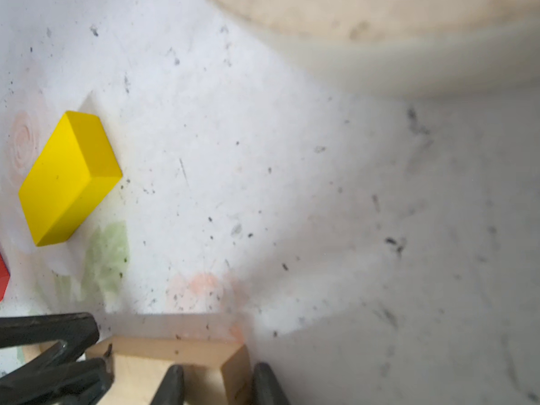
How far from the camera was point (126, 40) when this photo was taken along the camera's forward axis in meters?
0.111

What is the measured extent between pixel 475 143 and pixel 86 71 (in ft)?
0.460

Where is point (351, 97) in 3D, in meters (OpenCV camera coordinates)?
(0.019, -0.024, 0.079)

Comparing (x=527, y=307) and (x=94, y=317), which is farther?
(x=94, y=317)

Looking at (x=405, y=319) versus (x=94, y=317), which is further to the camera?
(x=94, y=317)

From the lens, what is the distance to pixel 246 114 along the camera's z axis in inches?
3.60

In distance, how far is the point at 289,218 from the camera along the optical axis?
88mm

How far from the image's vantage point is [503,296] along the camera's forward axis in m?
0.070

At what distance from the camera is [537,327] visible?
0.068 meters

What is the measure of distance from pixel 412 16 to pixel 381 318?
0.063 meters

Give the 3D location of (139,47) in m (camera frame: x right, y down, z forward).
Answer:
(-0.049, -0.054, 0.108)

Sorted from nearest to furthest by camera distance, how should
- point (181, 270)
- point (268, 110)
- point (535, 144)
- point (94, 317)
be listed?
point (535, 144)
point (268, 110)
point (181, 270)
point (94, 317)

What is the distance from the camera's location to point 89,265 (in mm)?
135

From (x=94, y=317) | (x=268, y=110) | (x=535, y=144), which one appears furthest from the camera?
(x=94, y=317)

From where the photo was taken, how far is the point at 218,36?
0.093 m

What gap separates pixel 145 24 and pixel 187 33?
2.2cm

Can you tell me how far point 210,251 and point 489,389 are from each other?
0.246ft

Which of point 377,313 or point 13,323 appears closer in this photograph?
point 377,313

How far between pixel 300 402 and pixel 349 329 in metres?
0.028

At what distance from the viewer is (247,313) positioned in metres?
0.097

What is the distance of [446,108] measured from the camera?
0.234ft

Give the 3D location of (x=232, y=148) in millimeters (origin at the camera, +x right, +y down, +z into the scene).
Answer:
(-12, -15, 94)
